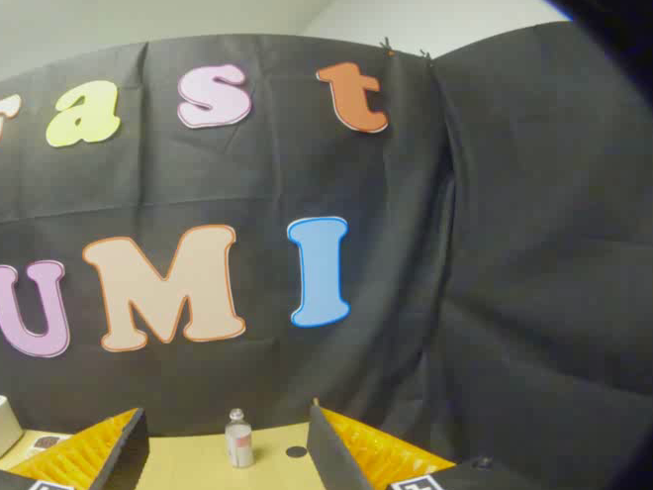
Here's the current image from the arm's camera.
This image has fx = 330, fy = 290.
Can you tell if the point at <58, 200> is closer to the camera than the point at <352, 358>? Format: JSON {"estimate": true}
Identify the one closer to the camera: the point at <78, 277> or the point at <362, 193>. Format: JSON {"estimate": "point at <78, 277>"}
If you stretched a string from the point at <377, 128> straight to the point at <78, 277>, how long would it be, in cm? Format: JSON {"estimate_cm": 100}
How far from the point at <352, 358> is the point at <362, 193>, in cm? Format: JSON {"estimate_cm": 54}
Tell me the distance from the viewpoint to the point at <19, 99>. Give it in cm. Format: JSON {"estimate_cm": 51}
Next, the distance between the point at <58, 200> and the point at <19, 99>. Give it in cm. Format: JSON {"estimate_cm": 45}
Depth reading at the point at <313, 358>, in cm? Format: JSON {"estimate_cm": 84}
